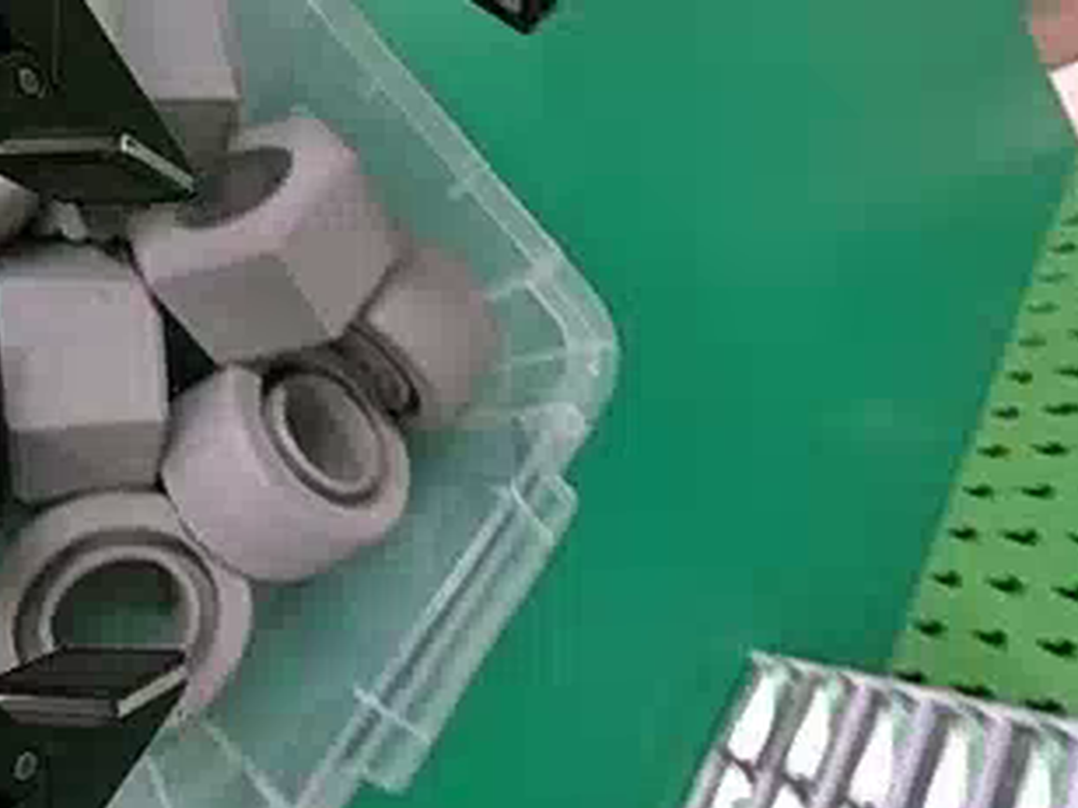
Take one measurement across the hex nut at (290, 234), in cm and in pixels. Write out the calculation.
Actual size ≈ 8.4 cm
Opposite edges: (181, 319), (364, 178)
Size in the image = √((364 - 181)² + (319 - 178)²) = 231 px
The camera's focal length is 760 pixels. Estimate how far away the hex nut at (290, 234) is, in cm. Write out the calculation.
Distance = focal length × actual size / size in the image = 760 × 8.4 / 231 = 27.6 cm
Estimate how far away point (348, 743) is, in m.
0.26
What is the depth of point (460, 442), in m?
0.36
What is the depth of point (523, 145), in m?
0.49
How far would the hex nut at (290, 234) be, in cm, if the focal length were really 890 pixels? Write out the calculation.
Distance = focal length × actual size / size in the image = 890 × 8.4 / 231 = 32.4 cm
